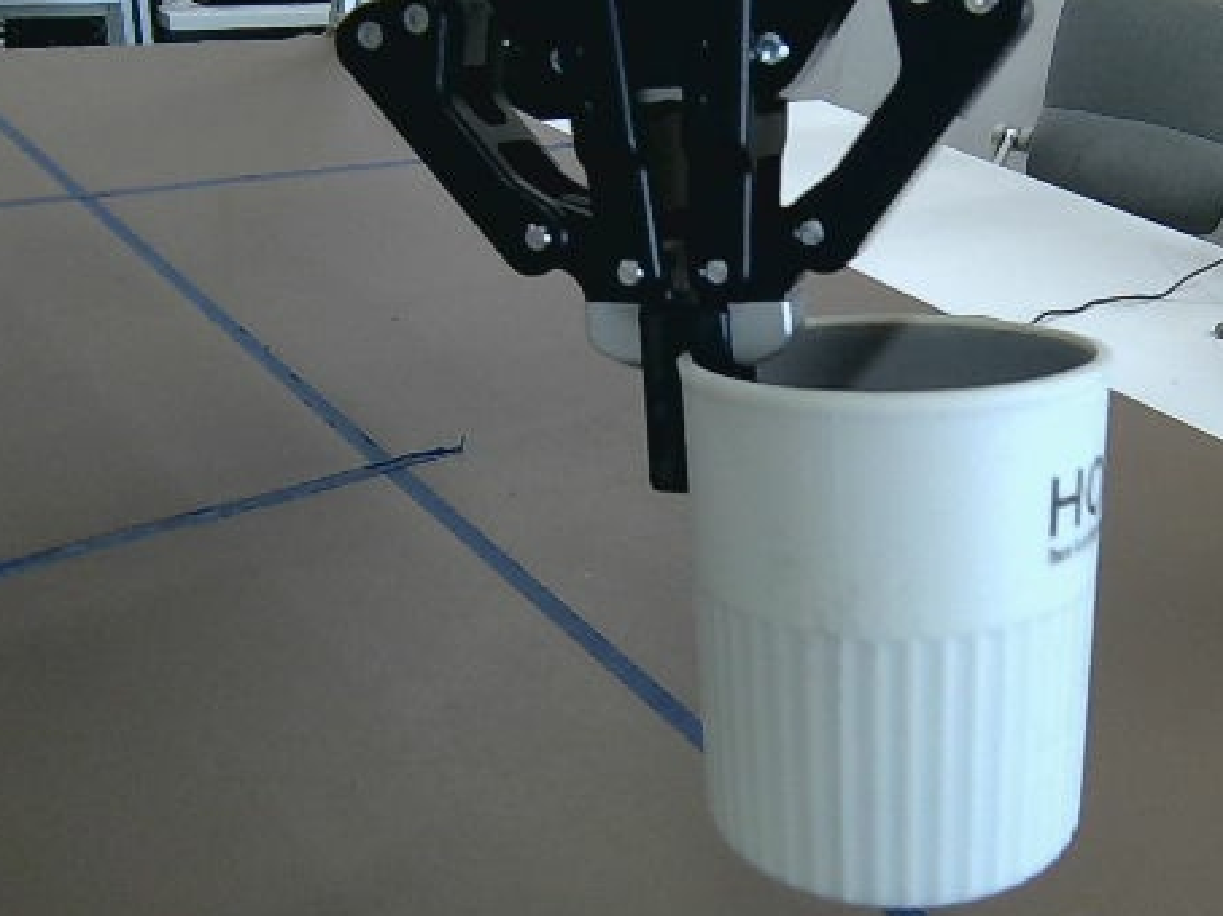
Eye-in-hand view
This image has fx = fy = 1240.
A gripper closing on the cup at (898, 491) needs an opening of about 2.9 inches.
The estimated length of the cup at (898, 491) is 4.5 inches.
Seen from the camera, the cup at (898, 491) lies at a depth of 8.2 inches.
